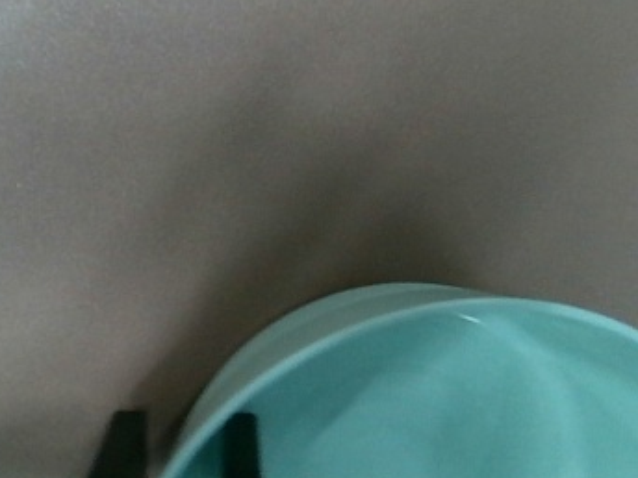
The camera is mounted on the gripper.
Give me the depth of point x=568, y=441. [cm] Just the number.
16.6
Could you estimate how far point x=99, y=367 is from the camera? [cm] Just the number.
15.2
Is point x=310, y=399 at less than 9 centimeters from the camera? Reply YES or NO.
NO.
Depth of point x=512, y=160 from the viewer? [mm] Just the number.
160
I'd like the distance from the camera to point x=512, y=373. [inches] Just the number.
6.5
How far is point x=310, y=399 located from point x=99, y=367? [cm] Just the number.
4.6
